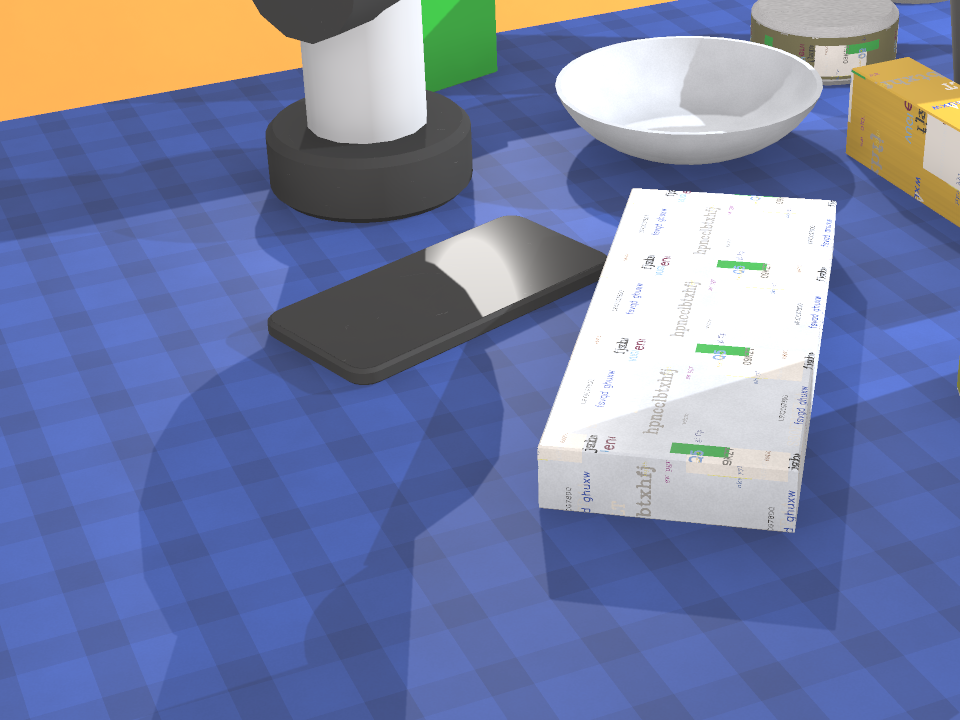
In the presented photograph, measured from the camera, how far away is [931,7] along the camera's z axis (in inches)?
46.43

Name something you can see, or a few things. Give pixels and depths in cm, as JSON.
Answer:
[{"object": "bowl", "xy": [688, 97], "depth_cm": 104.5}, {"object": "phone", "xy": [436, 298], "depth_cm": 84.5}]

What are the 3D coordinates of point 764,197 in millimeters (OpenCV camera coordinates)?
(134, -76, 878)

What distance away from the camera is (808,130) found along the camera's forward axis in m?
1.017

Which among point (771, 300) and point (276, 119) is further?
point (276, 119)

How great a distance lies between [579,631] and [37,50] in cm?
88.8

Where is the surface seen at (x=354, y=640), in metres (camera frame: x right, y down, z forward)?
(-0.043, 0.097, 0.646)

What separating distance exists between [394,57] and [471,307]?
0.504 ft

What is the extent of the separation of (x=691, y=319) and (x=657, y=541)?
0.123m

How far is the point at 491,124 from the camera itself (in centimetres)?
104.0

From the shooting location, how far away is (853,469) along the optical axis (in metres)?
0.727

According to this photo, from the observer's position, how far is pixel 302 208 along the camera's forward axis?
0.939 metres

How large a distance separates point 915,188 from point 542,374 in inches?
9.88

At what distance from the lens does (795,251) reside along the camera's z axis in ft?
2.718

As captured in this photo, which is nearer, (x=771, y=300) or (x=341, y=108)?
(x=771, y=300)

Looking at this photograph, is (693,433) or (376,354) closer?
(693,433)

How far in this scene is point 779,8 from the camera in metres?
1.084

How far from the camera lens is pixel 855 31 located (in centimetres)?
105.5
